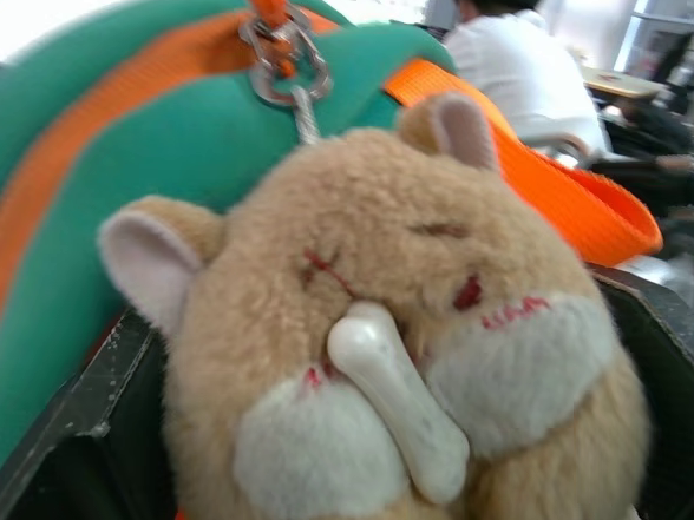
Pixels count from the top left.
How far does the spot at pixel <254, 107> lie from the point of view of this shot?
[A] 17.3 cm
[B] 9.4 cm
[B] 9.4 cm
Along the viewing direction, how far away is the spot at pixel <371, 264>?
[A] 6.5 cm
[B] 2.4 cm
[C] 3.9 cm
[D] 1.4 cm
[A] 6.5 cm
How far does the spot at pixel <189, 34> lie from the point of view of this shot?
[A] 16.2 cm
[B] 10.5 cm
[B] 10.5 cm
How much distance lies between the spot at pixel <277, 142> and the spot at pixel <371, 264>, point to point?
[A] 6.8 cm
[B] 4.3 cm
[B] 4.3 cm
Looking at this photo, is the spot at pixel <277, 142> or the spot at pixel <352, 278> farther from where the picture was taken?
[A] the spot at pixel <352, 278>
[B] the spot at pixel <277, 142>
[B] the spot at pixel <277, 142>
What's the depth of the spot at pixel <136, 104> in this frame?
[A] 20.8 cm
[B] 9.7 cm
[B] 9.7 cm
How far do you reckon the spot at pixel <136, 104> is from the spot at pixel <446, 515>?
[A] 9.6 cm
[B] 2.0 cm
[C] 4.4 cm
[D] 20.8 cm
[A] 9.6 cm
